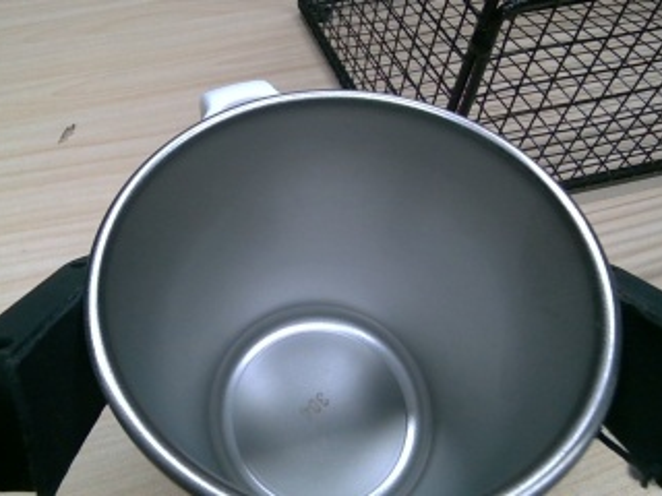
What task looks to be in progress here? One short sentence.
The gripper seems to be grasping a metal cup on a wooden surface.
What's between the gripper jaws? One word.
cup
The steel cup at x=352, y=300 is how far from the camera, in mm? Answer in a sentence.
The distance from the camera to the steel cup at x=352, y=300 is 121 millimetres.
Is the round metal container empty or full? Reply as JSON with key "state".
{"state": "empty"}
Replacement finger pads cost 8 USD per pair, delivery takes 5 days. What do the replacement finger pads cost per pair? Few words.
8 USD per pair
